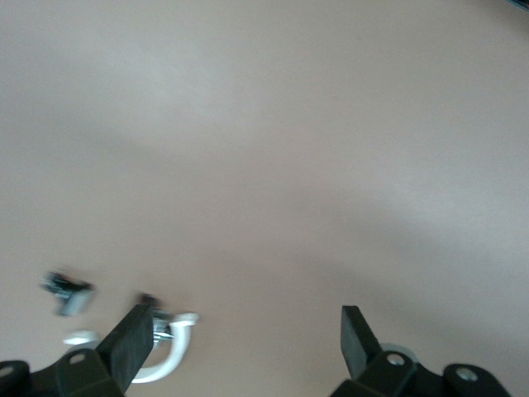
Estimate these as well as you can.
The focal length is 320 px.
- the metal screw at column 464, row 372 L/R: Right.
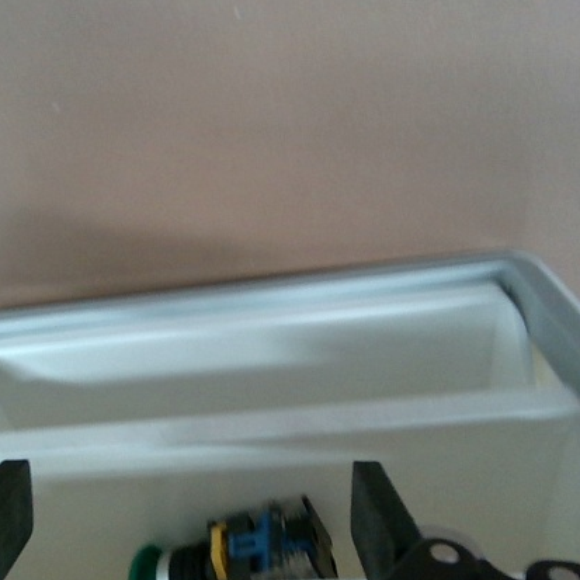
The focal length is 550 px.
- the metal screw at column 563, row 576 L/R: Right.
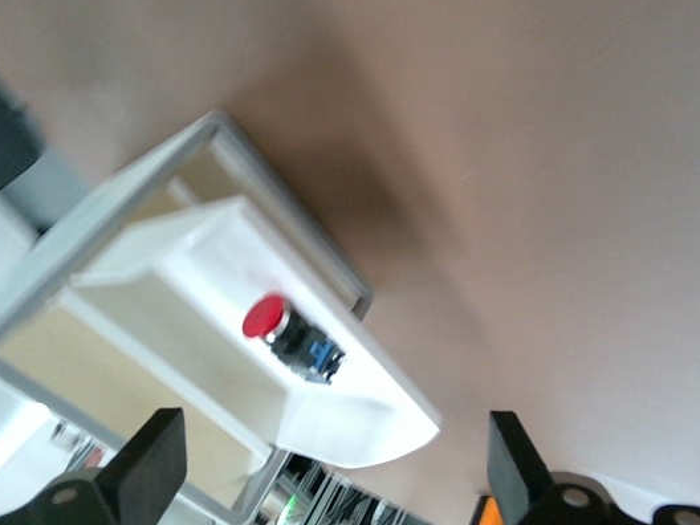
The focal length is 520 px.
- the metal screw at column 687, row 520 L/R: Right.
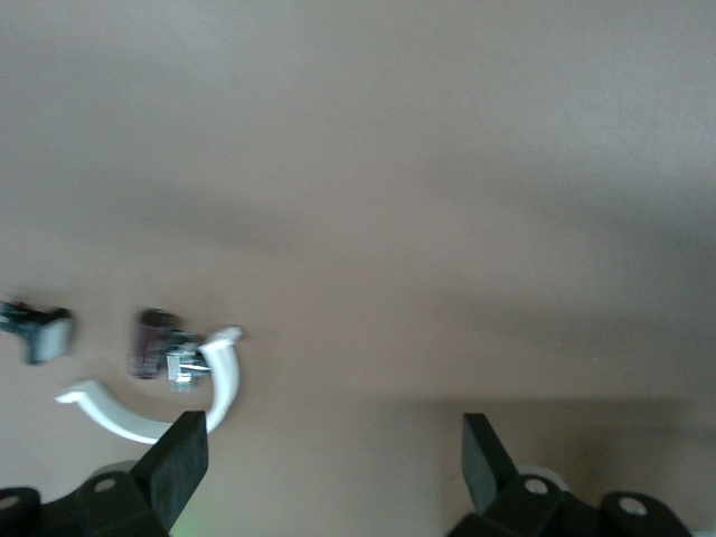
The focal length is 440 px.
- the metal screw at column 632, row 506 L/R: Right.
